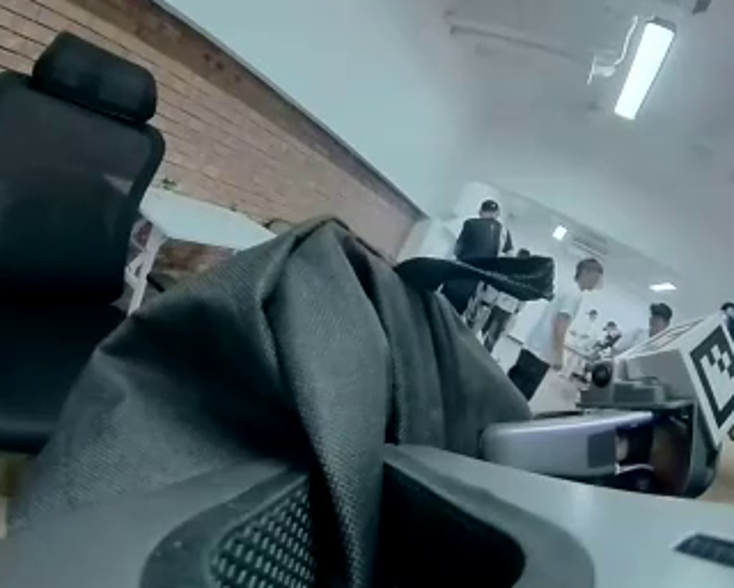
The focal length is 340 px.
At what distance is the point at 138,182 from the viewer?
0.88 meters

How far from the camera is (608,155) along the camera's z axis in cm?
302.5

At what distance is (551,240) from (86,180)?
4395mm

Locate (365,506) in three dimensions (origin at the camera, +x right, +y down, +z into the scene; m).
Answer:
(0.000, 0.060, 0.090)

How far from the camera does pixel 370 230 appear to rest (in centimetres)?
323.8

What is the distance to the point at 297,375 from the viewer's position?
0.10 meters

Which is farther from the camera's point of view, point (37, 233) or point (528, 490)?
point (37, 233)

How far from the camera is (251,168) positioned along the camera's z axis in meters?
1.74

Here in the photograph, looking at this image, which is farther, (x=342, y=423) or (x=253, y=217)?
(x=253, y=217)

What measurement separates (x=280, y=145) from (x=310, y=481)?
2.01 meters

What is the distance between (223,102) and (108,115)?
2.527 ft

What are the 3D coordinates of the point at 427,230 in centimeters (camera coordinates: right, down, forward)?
(73.2, -75.5, 407.9)

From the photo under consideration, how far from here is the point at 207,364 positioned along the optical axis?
103 mm

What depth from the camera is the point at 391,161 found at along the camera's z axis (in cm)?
262.1

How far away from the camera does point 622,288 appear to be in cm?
369.6

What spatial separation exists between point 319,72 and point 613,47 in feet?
6.43

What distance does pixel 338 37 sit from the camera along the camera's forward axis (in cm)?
155.8

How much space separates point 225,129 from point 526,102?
3279 millimetres

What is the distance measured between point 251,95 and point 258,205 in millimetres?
630

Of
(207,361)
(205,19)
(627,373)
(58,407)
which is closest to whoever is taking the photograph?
(207,361)

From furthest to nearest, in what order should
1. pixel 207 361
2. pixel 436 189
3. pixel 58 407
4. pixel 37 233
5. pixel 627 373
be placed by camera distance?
pixel 436 189
pixel 37 233
pixel 58 407
pixel 627 373
pixel 207 361

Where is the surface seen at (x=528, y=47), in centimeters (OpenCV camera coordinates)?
(121.9, -181.1, 210.9)

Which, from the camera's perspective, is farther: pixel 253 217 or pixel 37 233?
pixel 253 217
